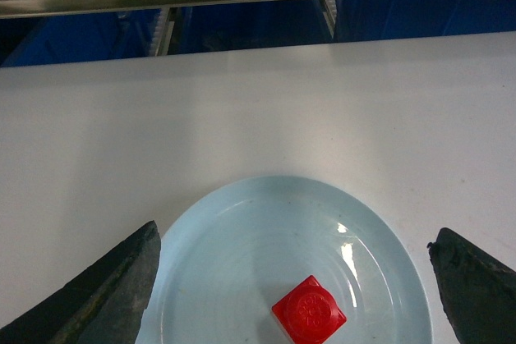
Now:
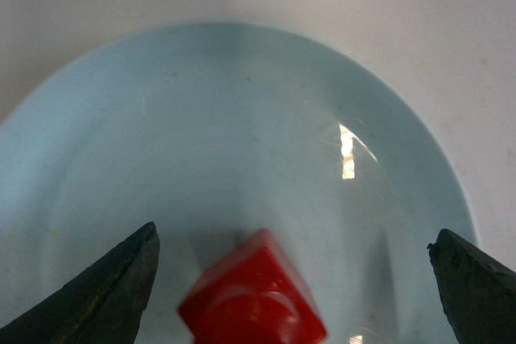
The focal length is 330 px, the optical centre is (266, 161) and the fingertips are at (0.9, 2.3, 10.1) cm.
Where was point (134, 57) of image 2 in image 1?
[232, 193]
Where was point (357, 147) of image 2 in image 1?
[351, 236]
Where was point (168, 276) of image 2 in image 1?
[250, 314]
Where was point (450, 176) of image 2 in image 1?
[404, 252]
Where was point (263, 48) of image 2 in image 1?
[297, 186]
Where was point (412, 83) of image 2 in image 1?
[377, 202]
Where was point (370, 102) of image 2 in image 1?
[355, 211]
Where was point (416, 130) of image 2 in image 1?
[380, 224]
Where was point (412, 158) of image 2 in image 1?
[381, 240]
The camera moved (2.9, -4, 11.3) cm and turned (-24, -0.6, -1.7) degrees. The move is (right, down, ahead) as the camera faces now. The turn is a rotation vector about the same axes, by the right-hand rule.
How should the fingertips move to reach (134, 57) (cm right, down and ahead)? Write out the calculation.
In image 1: (232, 193)
Lens distortion: small
Corrected for the turn = (232, 193) rotated by (24, 0.6, 1.7) degrees = (235, 50)
Shift in x = 235 - 134 = 101 px
Pixels from centre = 235 - 266 = -31 px
Depth = (focal length * move right - pixels from centre * move ahead) / shift = (330 * 2.9 - (-31) * 11.3) / 101 = (957 - (-350.3)) / 101 = 1307.3 / 101 = 12.9 cm
Right of the camera = (x - centre x) * depth / focal length = (134 - 266) * 12.9 / 330 = -5.2 cm
Down from the camera = (y - centre y) * depth / focal length = (57 - 161) * 12.9 / 330 = -4.1 cm
From the fingertips = (right, down, depth) - fingertips = (-5.2, -4.1, 12.9) - (0.9, 2.3, 10.1) = (-6.1, -6.4, 2.8) cm
If I closed now, would that point be between the fingertips? no
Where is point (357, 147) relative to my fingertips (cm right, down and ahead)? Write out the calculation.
In image 1: (351, 236)
Lens distortion: small
Corrected for the turn = (351, 236) rotated by (24, 0.6, 1.7) degrees = (354, 98)
Shift in y = 98 - 147 = -49 px
Pixels from centre = 98 - 161 = -63 px
Depth = (focal length * move down - pixels from centre * move ahead) / shift = (330 * (-4) - (-63) * 11.3) / (-49) = (-1320 - (-711.9)) / (-49) = -608.1 / (-49) = 12.4 cm
Right of the camera = (x - centre x) * depth / focal length = (357 - 266) * 12.4 / 330 = 3.4 cm
Down from the camera = (y - centre y) * depth / focal length = (147 - 161) * 12.4 / 330 = -0.5 cm
From the fingertips = (right, down, depth) - fingertips = (3.4, -0.5, 12.4) - (0.9, 2.3, 10.1) = (2.5, -2.8, 2.3) cm
If I closed now, would that point be between the fingertips? no
